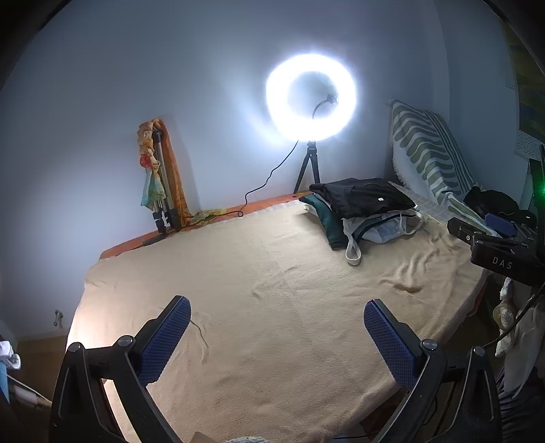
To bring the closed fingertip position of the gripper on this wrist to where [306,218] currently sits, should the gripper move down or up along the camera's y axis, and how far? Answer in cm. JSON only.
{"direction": "up", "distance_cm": 8.1}

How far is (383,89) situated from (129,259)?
1.102 metres

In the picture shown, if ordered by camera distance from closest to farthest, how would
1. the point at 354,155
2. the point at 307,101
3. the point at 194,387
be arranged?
the point at 194,387
the point at 307,101
the point at 354,155

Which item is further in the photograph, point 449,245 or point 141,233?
point 141,233

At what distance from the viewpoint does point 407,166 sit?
2.414ft

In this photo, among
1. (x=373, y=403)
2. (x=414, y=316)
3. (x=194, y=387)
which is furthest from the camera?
(x=414, y=316)

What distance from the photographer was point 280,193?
2.303 feet

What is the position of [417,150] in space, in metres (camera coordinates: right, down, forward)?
(0.599, -0.358, 0.678)

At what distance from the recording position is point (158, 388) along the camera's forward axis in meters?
0.196

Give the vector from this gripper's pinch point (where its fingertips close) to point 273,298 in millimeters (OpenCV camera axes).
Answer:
(-3, 68, 202)

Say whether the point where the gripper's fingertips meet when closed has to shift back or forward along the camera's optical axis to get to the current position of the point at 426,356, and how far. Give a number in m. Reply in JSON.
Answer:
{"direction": "back", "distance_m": 0.075}

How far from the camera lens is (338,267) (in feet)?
1.250

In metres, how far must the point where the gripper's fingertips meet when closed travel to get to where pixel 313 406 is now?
0.176

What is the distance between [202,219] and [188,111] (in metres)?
0.313

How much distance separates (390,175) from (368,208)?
0.581m

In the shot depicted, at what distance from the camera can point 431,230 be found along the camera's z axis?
45.3 cm

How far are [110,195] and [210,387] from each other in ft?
1.867

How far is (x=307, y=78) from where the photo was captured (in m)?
0.494

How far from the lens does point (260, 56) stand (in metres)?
0.443

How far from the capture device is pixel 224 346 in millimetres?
261

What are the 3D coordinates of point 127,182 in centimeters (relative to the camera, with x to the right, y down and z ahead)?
(-42.0, -15.1, 47.8)

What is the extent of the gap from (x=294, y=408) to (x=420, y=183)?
89.4 centimetres

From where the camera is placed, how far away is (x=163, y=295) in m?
0.347

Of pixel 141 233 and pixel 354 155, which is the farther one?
pixel 354 155

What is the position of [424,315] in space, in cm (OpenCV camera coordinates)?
(24.2, 13.0, 25.9)

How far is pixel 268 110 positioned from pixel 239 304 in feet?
1.744
